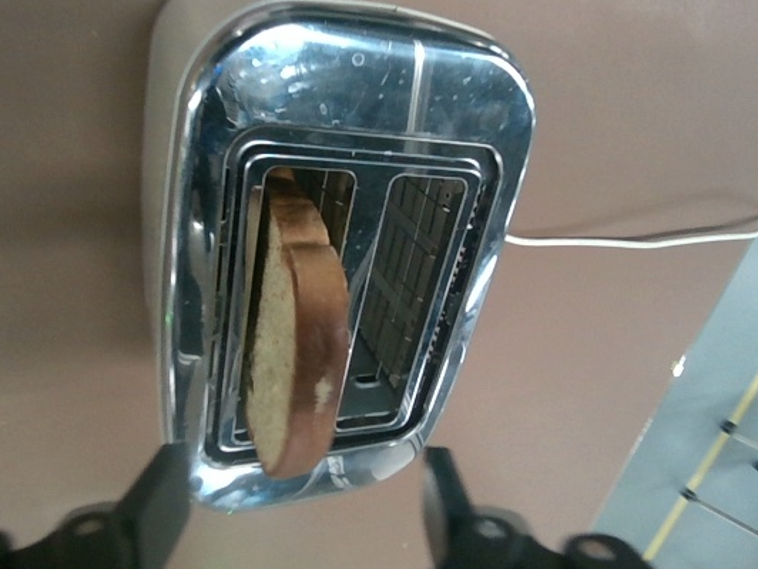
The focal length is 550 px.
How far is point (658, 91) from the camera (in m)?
0.49
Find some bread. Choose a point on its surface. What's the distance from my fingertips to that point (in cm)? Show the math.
Where the fingertips would meet: pixel (310, 471), depth ≈ 16.4 cm
Bread: pixel (297, 354), depth ≈ 17.6 cm
Ahead = object depth − fingertip depth = 17.6 − 16.4 = 1.2 cm
Right of the fingertips ≈ -0.5 cm
Down from the fingertips ≈ -3.3 cm
Distance = √(ahead² + right² + down²) = √(1.2² + (-0.5)² + (-3.3)²) = 3.5 cm
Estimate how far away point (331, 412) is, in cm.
18.9
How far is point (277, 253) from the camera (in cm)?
19.8
